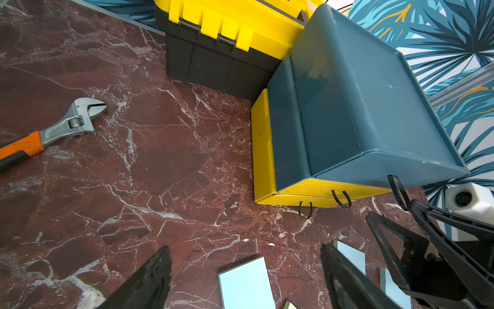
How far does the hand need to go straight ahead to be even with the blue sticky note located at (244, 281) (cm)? Roughly 9.0 cm ahead of the tips.
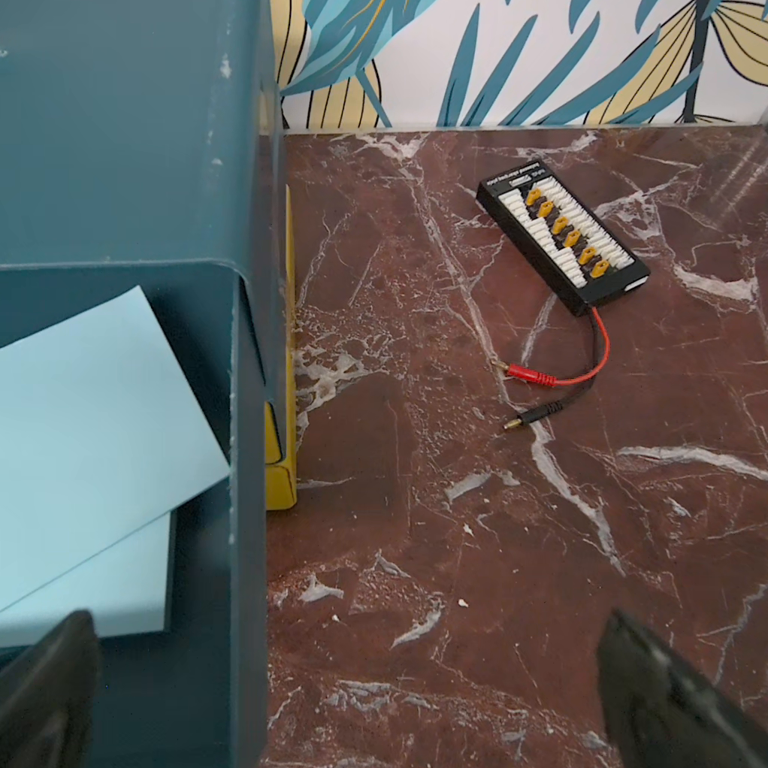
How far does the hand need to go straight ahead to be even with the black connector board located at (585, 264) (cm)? Roughly 33.6 cm ahead of the tips.
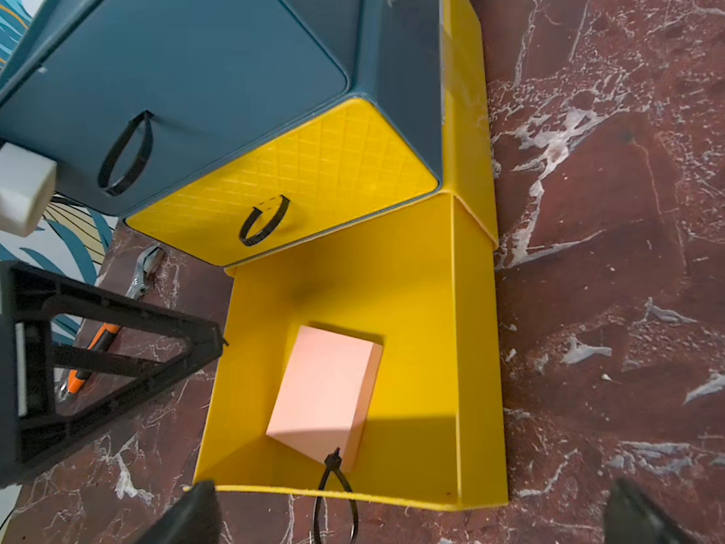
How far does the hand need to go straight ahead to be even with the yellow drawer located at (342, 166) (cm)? Roughly 14.3 cm ahead of the tips.
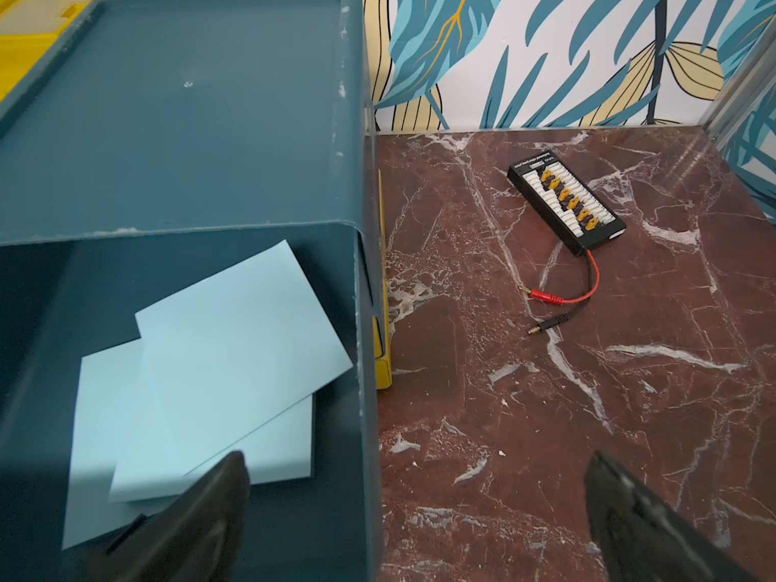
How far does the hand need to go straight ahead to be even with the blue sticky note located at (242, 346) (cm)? Roughly 7.4 cm ahead of the tips.
